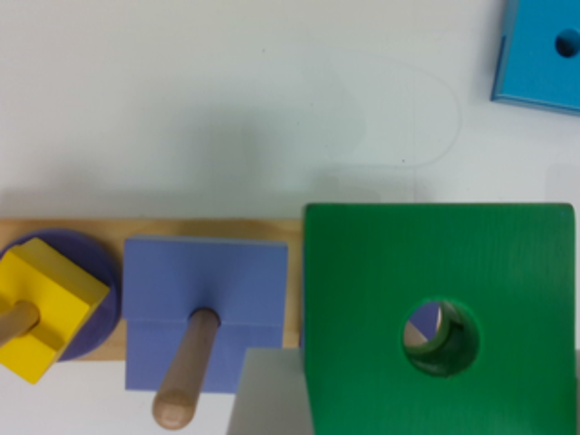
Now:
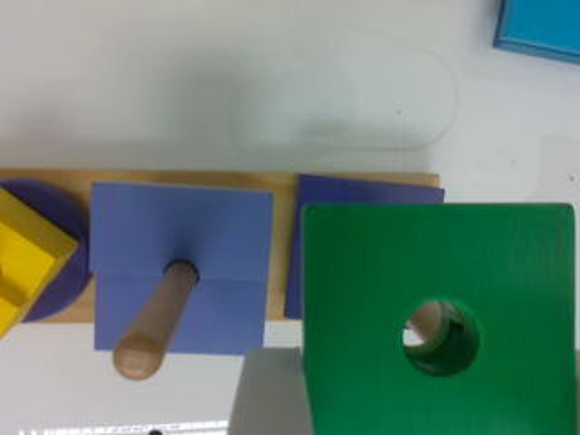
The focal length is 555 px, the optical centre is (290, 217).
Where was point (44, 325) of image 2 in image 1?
[77, 363]
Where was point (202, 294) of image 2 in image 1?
[223, 338]
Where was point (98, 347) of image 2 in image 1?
[130, 387]
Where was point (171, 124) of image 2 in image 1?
[192, 174]
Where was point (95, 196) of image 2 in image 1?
[127, 250]
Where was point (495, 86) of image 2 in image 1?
[494, 135]
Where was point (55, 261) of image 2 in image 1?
[89, 308]
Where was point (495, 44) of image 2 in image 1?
[492, 99]
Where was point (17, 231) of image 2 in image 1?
[55, 281]
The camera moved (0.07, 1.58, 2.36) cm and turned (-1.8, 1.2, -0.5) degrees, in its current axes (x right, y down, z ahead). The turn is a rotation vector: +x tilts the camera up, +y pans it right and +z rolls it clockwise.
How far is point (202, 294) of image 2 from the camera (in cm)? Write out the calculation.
Match in image 1: (223, 338)
Lens distortion: small
Without the rotation = (223, 338) rotated by (1.8, -1.2, 0.5) degrees = (211, 320)
Parallax in y = 320 - 294 = 26 px
Pixels from centre = 320 - 217 = 103 px
Depth = (focal length * move down - pixels from centre * move ahead) / parallax = (555 * 1.58 - 103 * 2.36) / 26 = (876.9 - 243.08) / 26 = 633.82 / 26 = 24.4 cm
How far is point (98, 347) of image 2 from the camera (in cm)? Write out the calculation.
Match in image 1: (130, 387)
Lens distortion: small
Without the rotation = (130, 387) rotated by (1.8, -1.2, 0.5) degrees = (117, 368)
Parallax in y = 368 - 347 = 21 px
Pixels from centre = 368 - 217 = 151 px
Depth = (focal length * move down - pixels from centre * move ahead) / parallax = (555 * 1.58 - 151 * 2.36) / 21 = (876.9 - 356.36) / 21 = 520.54 / 21 = 24.8 cm
